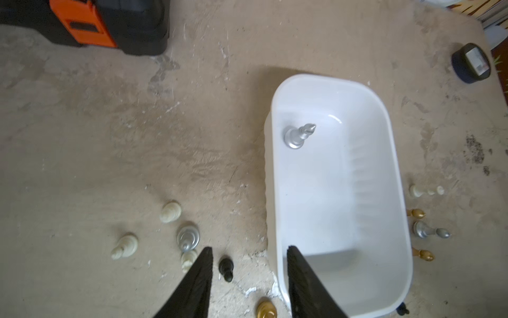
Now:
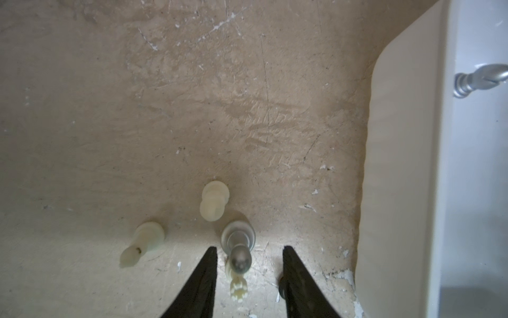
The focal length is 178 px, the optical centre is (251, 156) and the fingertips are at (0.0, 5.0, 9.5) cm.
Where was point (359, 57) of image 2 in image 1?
[258, 118]
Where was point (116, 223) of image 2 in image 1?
[103, 239]
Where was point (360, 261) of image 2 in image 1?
[269, 242]
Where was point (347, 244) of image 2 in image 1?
[262, 232]
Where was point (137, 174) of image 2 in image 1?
[119, 205]
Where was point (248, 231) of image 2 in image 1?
[194, 232]
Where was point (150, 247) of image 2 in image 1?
[128, 250]
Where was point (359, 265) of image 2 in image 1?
[269, 245]
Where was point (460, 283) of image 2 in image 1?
[338, 248]
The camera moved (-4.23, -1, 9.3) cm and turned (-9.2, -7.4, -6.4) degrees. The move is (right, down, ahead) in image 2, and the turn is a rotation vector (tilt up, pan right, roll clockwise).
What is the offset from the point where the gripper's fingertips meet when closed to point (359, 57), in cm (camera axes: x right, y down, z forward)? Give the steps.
Same point in image 1: (258, 118)
Lens distortion: small
Without the rotation = (258, 118) rotated by (9.2, 7.4, 6.4) degrees = (288, 88)
Parallax in x = 288 - 359 = -71 px
Pixels from centre = 288 - 251 = 37 px
Depth = (focal length * move right - pixels from centre * move ahead) / parallax = (178 * (-4.23) - 37 * 9.3) / (-71) = (-752.94 - 344.1) / (-71) = -1097.04 / (-71) = 15.5 cm
Right of the camera ≈ 9.4 cm
Down from the camera ≈ -8.0 cm
Offset = (right, down, depth) - fingertips = (9.4, -8.0, 15.5) - (0.0, 5.0, 9.5) = (9.4, -13.0, 6.0) cm
Between the fingers? no
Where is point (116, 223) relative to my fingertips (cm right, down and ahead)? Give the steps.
Same point in image 1: (103, 239)
Lens distortion: small, but non-square pixels can throw off triangulation
Estimated depth ≈ 12.5 cm
Right of the camera ≈ -9.6 cm
Down from the camera ≈ 4.4 cm
Offset = (right, down, depth) - fingertips = (-9.6, 4.4, 12.5) - (0.0, 5.0, 9.5) = (-9.6, -0.6, 3.0) cm
Between the fingers? no
